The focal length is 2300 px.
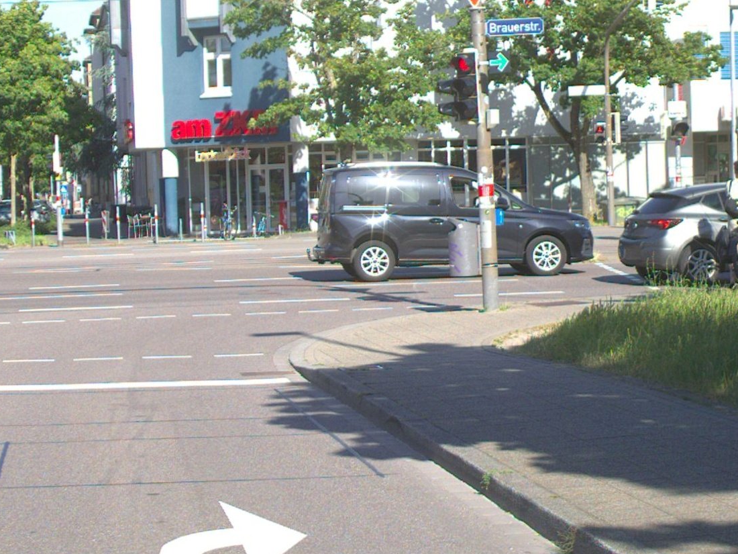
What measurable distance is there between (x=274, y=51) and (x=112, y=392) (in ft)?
160

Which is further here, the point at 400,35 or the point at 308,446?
the point at 400,35

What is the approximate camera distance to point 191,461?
548 inches

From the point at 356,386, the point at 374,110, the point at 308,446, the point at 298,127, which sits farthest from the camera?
the point at 298,127

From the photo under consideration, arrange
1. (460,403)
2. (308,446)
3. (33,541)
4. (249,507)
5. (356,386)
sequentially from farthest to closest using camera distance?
(356,386)
(460,403)
(308,446)
(249,507)
(33,541)

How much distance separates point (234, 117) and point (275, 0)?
10.2 metres

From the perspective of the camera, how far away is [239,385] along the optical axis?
1972 cm

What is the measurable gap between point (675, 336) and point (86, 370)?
6.29 metres

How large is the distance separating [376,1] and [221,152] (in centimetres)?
1369

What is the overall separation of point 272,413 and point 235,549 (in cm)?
670

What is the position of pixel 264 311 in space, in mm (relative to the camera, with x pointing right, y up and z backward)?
(-1334, -443, -29295)

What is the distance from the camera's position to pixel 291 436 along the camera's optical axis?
1527 cm

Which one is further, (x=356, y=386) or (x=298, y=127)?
(x=298, y=127)

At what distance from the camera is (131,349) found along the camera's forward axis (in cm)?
2428

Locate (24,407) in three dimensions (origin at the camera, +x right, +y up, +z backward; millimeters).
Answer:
(-2655, -1000, -17741)

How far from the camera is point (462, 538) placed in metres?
10.6

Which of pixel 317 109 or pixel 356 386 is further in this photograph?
pixel 317 109

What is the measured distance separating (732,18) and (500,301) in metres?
50.8

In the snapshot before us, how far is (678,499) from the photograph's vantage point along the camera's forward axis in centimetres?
1063

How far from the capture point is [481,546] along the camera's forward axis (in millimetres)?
10297

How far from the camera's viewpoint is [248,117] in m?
76.0

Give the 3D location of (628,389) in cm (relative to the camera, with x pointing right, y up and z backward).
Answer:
(182, -78, -1608)

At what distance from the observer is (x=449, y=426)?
14368mm
